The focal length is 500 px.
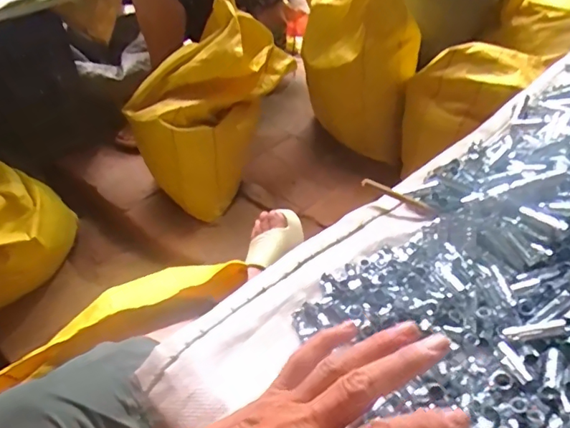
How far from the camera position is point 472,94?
1184mm

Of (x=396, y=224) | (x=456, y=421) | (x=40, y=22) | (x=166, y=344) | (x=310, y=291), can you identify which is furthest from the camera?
(x=40, y=22)

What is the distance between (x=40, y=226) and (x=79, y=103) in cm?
60.3

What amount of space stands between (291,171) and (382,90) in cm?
29.9

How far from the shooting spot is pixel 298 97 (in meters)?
1.685

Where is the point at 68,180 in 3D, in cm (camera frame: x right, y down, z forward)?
(-54.9, -8.5, 124.9)

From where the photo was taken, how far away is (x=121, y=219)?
45.98 inches

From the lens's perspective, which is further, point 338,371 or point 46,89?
point 46,89

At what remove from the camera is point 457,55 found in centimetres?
113.6

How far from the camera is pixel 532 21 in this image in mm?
1438

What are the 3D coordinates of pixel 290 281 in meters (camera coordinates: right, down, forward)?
(0.004, 0.056, 0.412)

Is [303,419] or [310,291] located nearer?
[303,419]

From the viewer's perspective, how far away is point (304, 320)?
38.1cm

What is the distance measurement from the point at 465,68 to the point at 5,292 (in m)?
1.063

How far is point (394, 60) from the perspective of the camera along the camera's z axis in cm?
123.3

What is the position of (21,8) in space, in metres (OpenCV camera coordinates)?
(-0.489, -0.381, 0.920)

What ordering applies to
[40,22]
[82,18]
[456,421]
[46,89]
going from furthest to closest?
[46,89] → [82,18] → [40,22] → [456,421]

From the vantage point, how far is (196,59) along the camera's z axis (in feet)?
3.488

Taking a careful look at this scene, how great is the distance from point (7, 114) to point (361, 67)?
2.947 ft

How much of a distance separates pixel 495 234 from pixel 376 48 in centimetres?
87.8

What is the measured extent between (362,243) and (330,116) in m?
0.961

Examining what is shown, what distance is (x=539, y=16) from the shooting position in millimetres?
1401

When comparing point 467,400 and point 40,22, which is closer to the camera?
point 467,400
